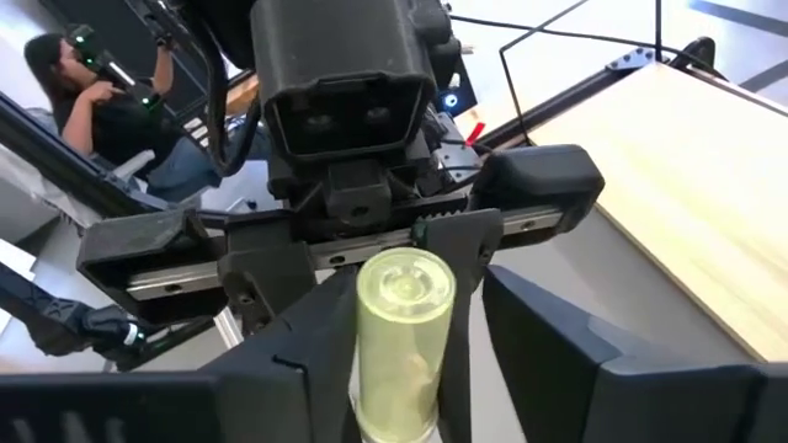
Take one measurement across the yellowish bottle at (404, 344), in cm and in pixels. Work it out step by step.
Physical size: about 2.1 cm
Edge pixels: (359, 344), (445, 345)
Apparent size = sqrt((445 - 359)^2 + (345 - 344)^2) = 86 px
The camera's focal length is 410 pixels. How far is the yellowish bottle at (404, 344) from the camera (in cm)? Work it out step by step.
Distance from the camera = focal length * physical size / apparent size = 410 * 2.1 / 86 = 10.0 cm
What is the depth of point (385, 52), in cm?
10.9
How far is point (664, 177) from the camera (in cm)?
42.5
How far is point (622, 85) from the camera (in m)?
0.54
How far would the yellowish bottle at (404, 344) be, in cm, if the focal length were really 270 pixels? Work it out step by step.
Distance from the camera = focal length * physical size / apparent size = 270 * 2.1 / 86 = 6.6 cm
